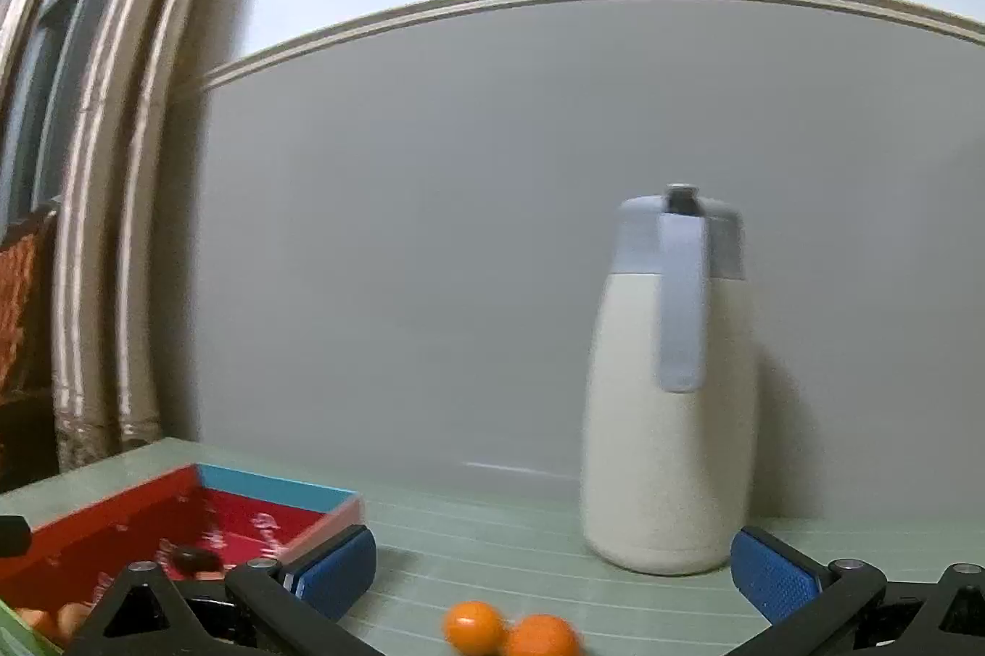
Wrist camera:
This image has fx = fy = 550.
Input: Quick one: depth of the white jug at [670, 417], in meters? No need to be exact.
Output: 0.35
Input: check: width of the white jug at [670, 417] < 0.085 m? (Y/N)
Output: N
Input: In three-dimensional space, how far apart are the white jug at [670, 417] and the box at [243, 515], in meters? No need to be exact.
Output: 0.33
